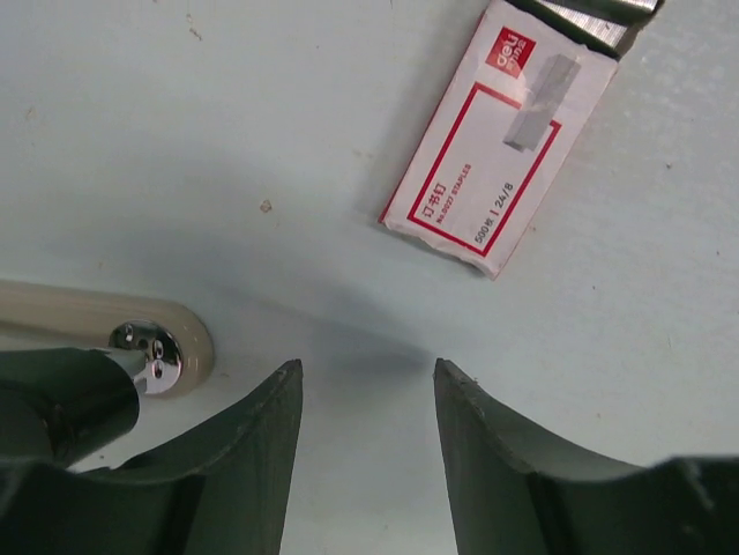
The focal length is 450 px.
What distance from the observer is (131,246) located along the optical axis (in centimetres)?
16.1

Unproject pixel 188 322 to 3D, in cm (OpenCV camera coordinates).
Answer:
(-6.8, 1.5, 16.5)

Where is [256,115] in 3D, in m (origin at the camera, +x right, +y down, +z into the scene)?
(-0.036, -0.051, 0.139)

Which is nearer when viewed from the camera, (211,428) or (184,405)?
(211,428)

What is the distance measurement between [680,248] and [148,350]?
17.9cm

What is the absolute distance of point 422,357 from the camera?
16.0cm

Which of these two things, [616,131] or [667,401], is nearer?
[616,131]

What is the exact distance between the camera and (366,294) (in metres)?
0.155

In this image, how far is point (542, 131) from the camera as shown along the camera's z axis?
11.9 centimetres

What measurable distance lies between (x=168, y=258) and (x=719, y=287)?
0.182 metres

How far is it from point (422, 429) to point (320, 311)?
60mm

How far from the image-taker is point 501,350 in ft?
0.508

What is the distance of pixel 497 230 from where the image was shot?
0.131m

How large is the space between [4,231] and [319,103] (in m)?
0.130

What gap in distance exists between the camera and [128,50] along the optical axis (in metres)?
0.138

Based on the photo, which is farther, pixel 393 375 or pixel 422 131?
pixel 393 375

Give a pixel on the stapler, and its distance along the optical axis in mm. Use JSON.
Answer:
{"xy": [105, 330], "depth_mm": 164}

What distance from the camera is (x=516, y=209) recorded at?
12.8 cm
